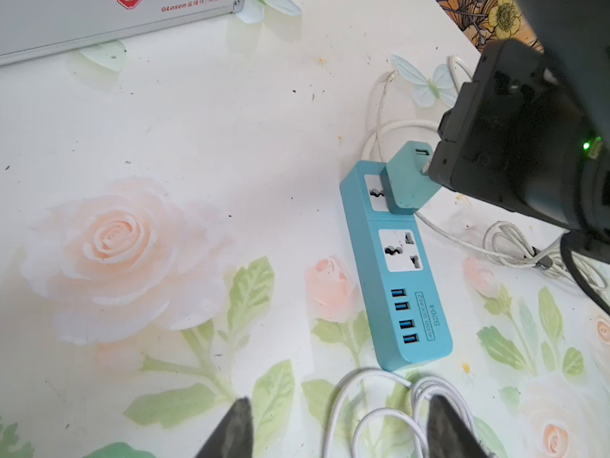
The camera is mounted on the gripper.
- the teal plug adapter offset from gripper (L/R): Right 5.0 centimeters
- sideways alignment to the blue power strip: Right 1.6 centimeters
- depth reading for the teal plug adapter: 29.1 centimeters
